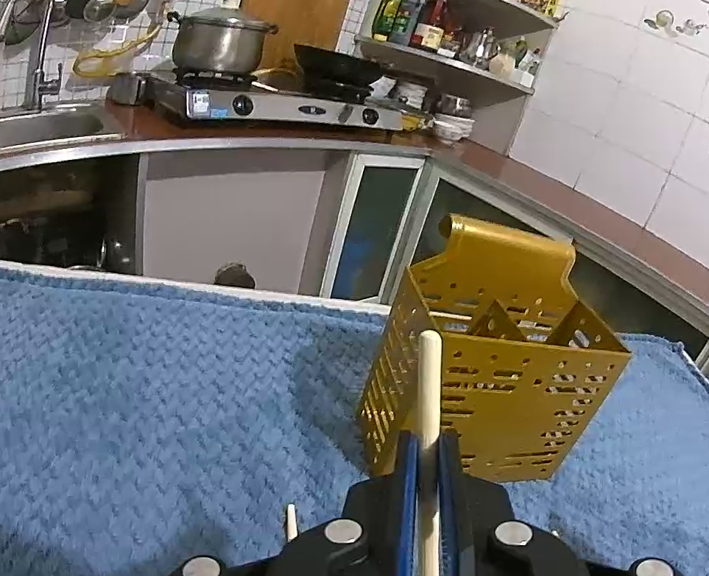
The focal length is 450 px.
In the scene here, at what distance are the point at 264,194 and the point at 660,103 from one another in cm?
140.8

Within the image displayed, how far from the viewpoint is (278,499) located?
10.17 inches

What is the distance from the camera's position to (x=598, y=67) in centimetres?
144.4

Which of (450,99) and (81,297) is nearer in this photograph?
(81,297)

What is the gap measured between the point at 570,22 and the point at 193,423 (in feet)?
6.36

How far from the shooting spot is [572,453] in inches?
13.79

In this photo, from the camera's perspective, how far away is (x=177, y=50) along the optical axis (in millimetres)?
996

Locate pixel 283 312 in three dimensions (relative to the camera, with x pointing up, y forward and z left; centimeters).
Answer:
(-2.3, 43.2, 6.8)

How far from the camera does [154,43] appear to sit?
117.4 cm

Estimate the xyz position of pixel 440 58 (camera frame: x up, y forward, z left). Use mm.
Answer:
(874, 1546, -292)

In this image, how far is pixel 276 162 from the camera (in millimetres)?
1144

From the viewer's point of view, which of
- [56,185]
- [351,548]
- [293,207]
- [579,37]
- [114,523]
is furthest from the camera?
[579,37]

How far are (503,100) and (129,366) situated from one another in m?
1.88

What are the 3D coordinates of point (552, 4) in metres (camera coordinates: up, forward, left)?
(1.226, 1.517, -0.766)

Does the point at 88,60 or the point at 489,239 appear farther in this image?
the point at 88,60

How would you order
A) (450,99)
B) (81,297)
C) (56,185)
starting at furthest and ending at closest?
(450,99)
(56,185)
(81,297)

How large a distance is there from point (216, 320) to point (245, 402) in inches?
4.04

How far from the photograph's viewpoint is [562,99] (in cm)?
159.0

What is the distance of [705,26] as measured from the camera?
3.543ft

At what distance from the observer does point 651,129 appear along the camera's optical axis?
1346 mm

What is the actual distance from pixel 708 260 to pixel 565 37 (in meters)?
1.05

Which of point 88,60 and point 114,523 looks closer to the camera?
point 114,523

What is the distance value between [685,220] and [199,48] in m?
1.64
